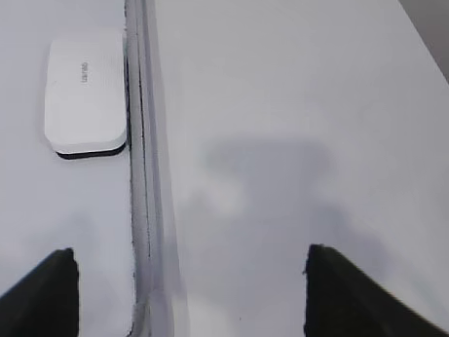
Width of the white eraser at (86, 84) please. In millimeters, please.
63

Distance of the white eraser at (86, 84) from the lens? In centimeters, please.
39.5

